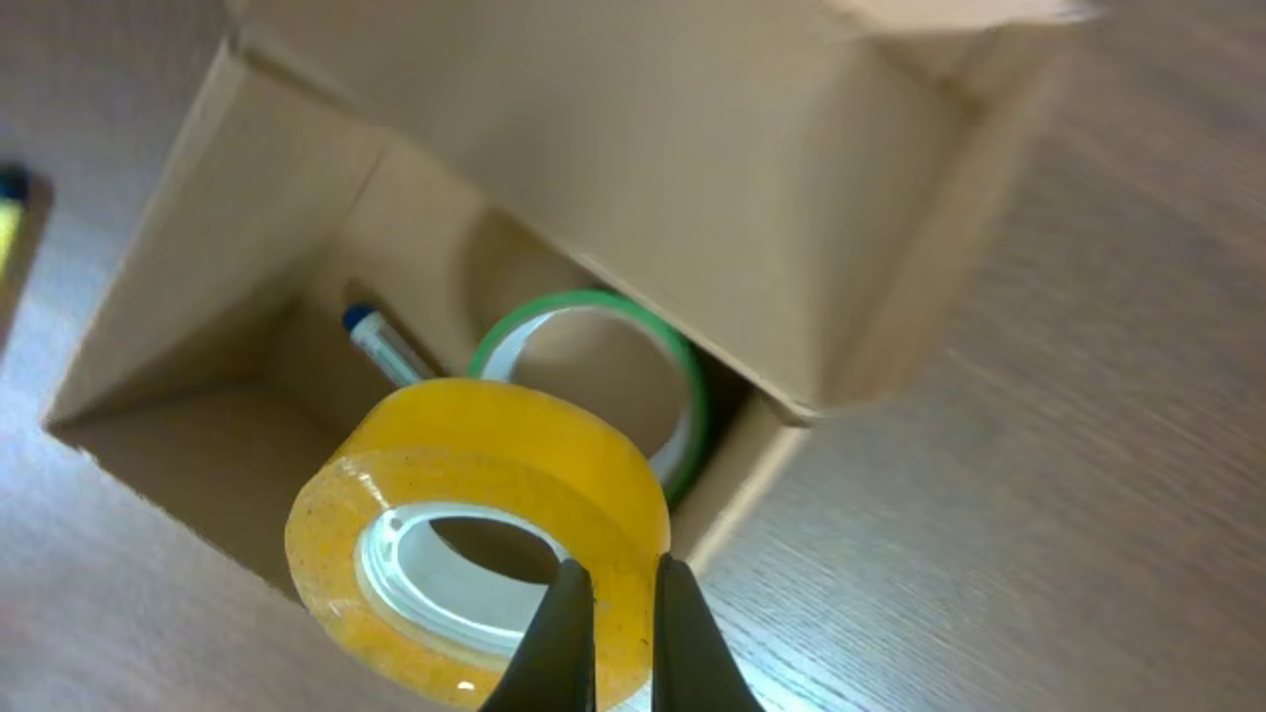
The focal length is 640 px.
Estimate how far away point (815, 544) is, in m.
0.287
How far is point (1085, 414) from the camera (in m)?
0.271
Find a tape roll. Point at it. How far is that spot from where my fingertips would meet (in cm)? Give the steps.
Where the fingertips would meet: pixel (625, 589), depth ≈ 9.5 cm
Tape roll: pixel (614, 362), depth ≈ 27.9 cm
Ahead = object depth - fingertip depth = 27.9 - 9.5 = 18.4 cm
Right of the fingertips ≈ -0.5 cm
Down from the fingertips ≈ -3.1 cm
Distance = √(ahead² + right² + down²) = √(18.4² + (-0.5)² + (-3.1)²) = 18.7 cm
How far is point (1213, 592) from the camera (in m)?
0.278
